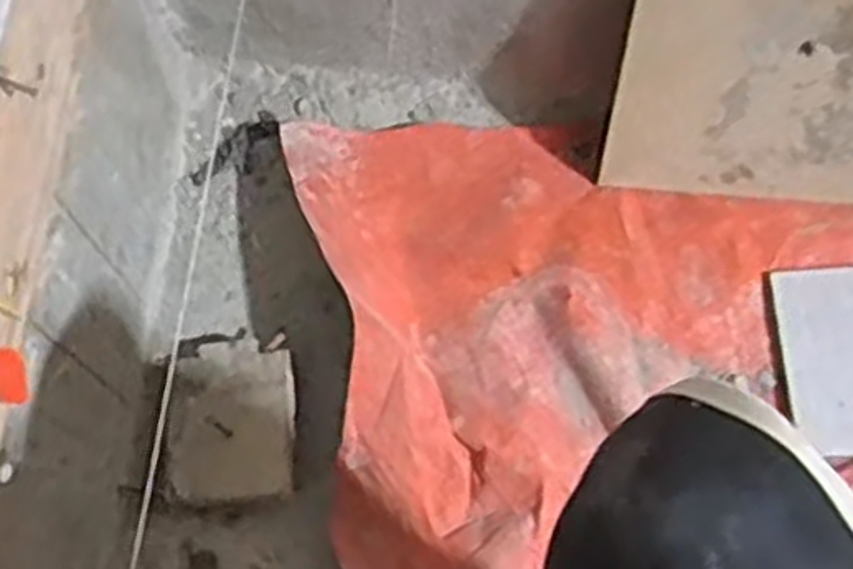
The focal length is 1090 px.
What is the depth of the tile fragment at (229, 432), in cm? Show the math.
Endpoints: (229, 340), (229, 504)
Physical span ≈ 12.5 cm
Span in pixels = 504 − 340 = 164 px
Depth = focal length × physical span / span in pixels = 1090 × 12.5 / 164 = 83.1 cm
